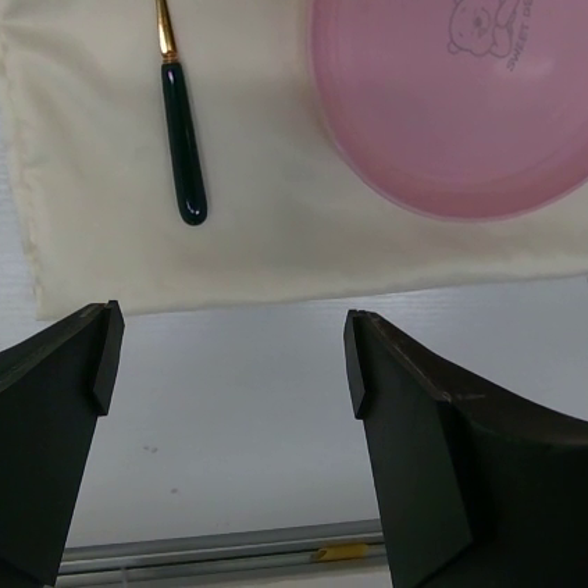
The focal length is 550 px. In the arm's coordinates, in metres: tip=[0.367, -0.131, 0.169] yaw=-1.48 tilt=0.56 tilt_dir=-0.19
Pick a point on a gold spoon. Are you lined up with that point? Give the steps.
Gold spoon: pixel (188, 184)
Going straight down, the gripper lands at: (195, 195)
Error right in the image ≈ -0.003 m
Error up in the image ≈ 0.006 m
Image right, in the arm's axes = (cos(yaw), sin(yaw)) = (cos(-1.48), sin(-1.48)) = (0.091, -0.996)
Image up, in the arm's axes = (-sin(yaw), cos(yaw)) = (0.996, 0.091)
Move = error right × image right + error up × image up = -0.003 × (0.091, -0.996) + 0.006 × (0.996, 0.091) = (0.006, 0.004) m
New position = tip + move = (0.367, -0.131) + (0.006, 0.004) = (0.373, -0.127) m
Distance to move = √(0.006² + 0.004²) = 0.007 m
Lined up (within 0.02 m)? 0.007 < 0.02, so yes
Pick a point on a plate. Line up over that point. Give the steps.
Plate: pixel (494, 56)
Going straight down, the gripper lands at: (195, 195)
Error right in the image ≈ 0.158 m
Error up in the image ≈ 0.070 m
Image right, in the arm's axes = (cos(yaw), sin(yaw)) = (cos(-1.48), sin(-1.48)) = (0.091, -0.996)
Image up, in the arm's axes = (-sin(yaw), cos(yaw)) = (0.996, 0.091)
Move = error right × image right + error up × image up = 0.158 × (0.091, -0.996) + 0.070 × (0.996, 0.091) = (0.084, -0.151) m
New position = tip + move = (0.367, -0.131) + (0.084, -0.151) = (0.451, -0.282) m
Distance to move = √(0.084² + (-0.151)²) = 0.173 m
Already lined up (within 0.02 m)? 0.173 ≥ 0.02, so no
